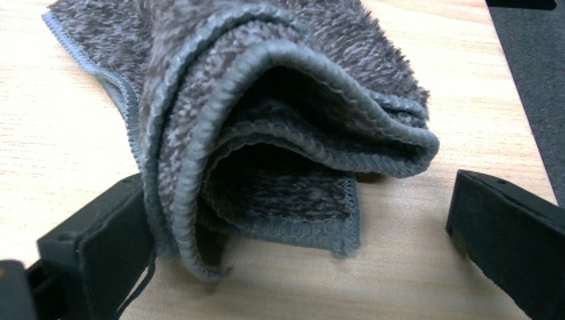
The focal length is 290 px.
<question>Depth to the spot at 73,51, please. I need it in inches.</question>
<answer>4.7</answer>
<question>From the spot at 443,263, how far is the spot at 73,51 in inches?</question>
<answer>6.3</answer>
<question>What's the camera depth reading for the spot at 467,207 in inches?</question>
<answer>3.1</answer>
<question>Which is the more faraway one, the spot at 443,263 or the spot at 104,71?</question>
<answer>spot at 104,71</answer>
